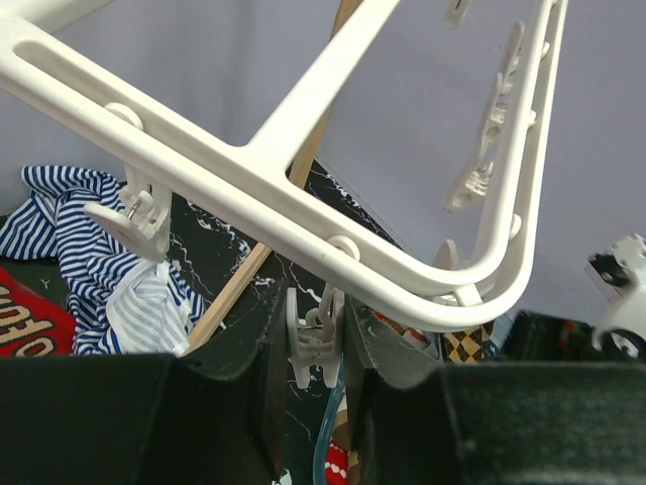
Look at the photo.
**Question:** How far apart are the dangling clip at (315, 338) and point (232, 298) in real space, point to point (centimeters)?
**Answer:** 42.2

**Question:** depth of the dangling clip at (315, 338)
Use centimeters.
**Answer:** 13.2

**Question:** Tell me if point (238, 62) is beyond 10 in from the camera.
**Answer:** Yes

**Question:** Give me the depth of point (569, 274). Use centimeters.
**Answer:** 58.0

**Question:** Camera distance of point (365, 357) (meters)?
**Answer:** 0.082

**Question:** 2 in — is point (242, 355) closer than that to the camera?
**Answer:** No

